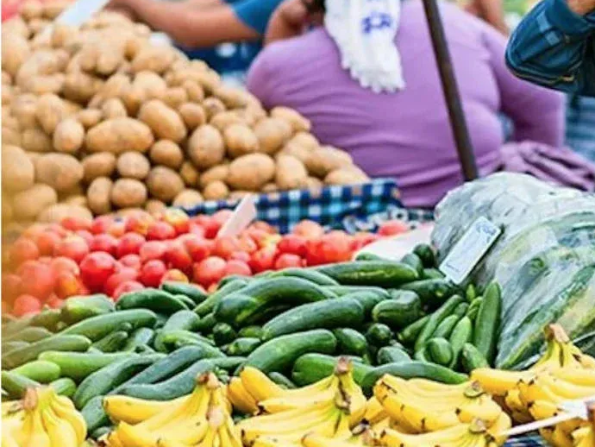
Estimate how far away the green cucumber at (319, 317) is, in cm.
716.4
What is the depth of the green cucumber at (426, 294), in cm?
752.0
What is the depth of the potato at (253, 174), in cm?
1075.0
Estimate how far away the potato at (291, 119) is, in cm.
1122.7
